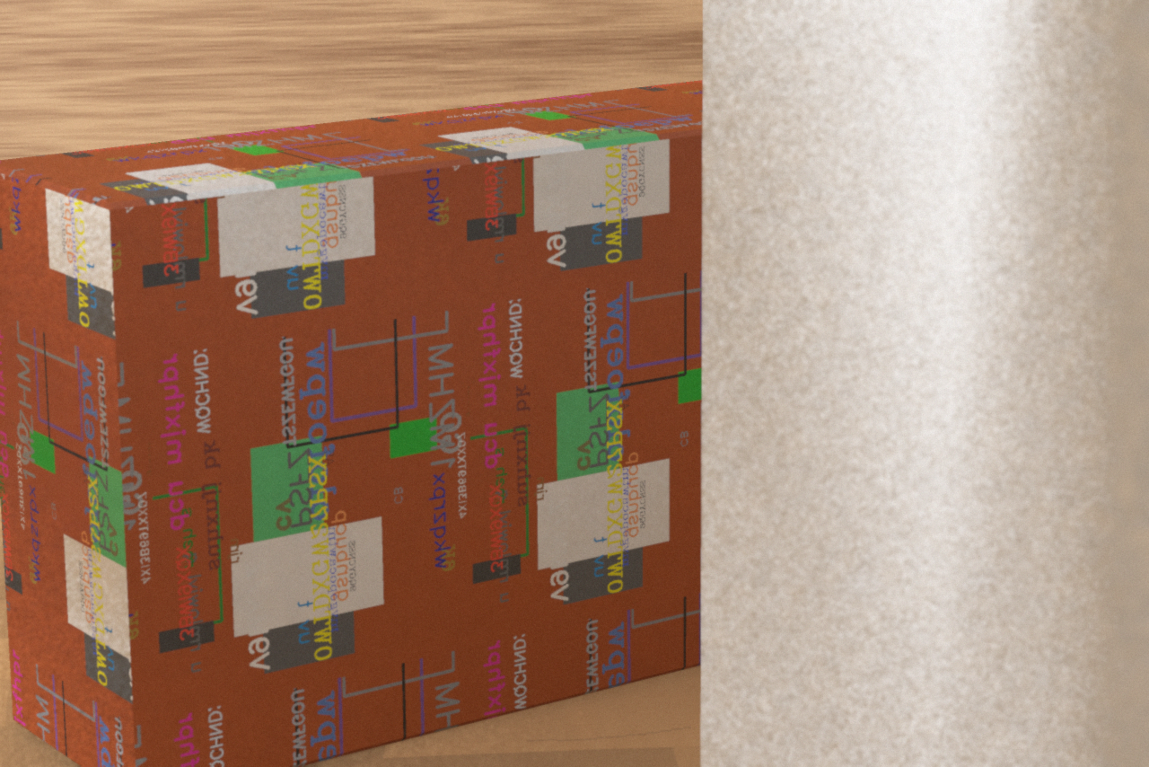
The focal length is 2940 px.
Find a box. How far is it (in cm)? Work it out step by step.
Pixel: (351, 427)
Edges: (341, 121), (377, 746)
Size in pixels = √((377 - 341)² + (746 - 121)²) = 626 px
Actual size ≈ 9.4 cm
Distance from the camera = focal length · actual size / size in pixels = 2940 · 9.4 / 626 = 44.1 cm
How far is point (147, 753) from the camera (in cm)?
40.9
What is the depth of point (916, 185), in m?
0.247
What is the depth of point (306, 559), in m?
0.417
